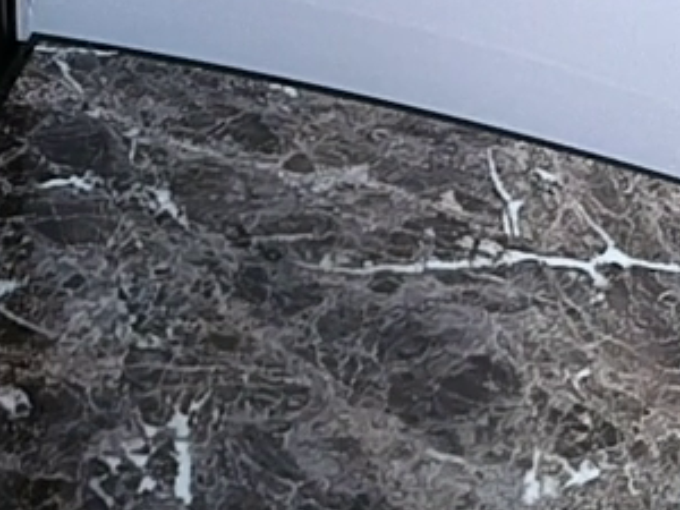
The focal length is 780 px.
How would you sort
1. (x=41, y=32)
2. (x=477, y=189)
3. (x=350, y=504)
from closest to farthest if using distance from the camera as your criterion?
1. (x=350, y=504)
2. (x=477, y=189)
3. (x=41, y=32)

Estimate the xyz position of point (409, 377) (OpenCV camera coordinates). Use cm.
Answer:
(3.1, 5.4, 34.3)

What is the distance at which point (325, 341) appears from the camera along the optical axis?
34.4 cm

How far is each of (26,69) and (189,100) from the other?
98 millimetres

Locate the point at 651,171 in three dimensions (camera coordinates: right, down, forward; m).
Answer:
(0.218, -0.057, 0.513)

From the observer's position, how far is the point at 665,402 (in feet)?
1.222

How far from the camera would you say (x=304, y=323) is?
34.7 cm

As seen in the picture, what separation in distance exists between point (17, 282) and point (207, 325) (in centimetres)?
8.7

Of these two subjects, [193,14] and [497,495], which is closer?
[497,495]

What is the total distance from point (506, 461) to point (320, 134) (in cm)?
20.9

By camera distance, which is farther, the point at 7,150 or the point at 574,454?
the point at 7,150

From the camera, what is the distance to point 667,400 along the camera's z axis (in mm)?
374

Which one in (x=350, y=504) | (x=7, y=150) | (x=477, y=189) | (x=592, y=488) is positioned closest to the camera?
(x=350, y=504)

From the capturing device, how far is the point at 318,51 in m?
0.482

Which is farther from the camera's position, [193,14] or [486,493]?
[193,14]

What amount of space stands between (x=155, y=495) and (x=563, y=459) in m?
0.179

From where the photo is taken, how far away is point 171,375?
31.2cm

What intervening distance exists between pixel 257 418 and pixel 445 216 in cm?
16.6

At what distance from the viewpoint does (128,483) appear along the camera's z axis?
0.903ft

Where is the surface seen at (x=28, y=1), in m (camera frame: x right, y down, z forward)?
(-0.196, -0.165, 0.453)

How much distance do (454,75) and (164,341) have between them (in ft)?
0.895

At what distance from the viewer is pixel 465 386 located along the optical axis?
347 millimetres

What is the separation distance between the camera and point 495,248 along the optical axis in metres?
0.413
